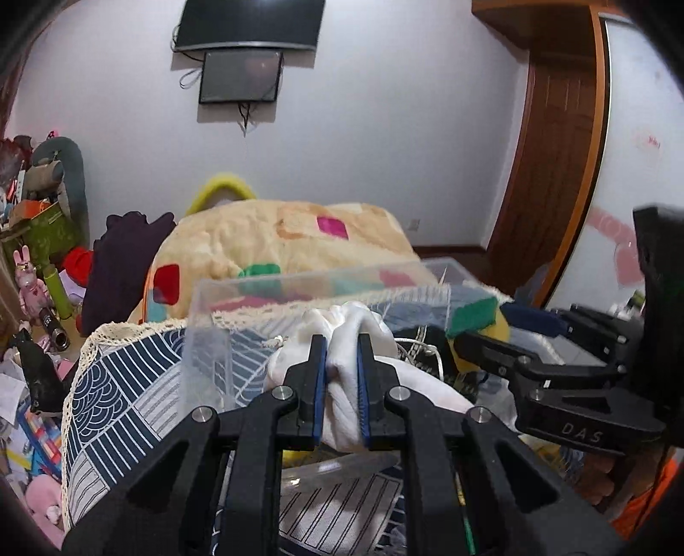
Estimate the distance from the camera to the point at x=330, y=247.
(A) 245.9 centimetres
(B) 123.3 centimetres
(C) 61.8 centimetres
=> C
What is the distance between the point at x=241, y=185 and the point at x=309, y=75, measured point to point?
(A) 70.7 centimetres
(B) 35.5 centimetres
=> A
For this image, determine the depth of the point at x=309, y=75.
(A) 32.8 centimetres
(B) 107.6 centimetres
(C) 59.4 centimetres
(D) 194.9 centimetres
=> B
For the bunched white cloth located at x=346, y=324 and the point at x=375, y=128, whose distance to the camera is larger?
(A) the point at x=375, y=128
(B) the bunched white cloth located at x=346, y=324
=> A
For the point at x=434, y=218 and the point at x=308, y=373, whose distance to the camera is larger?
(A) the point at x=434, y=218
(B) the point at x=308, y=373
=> A
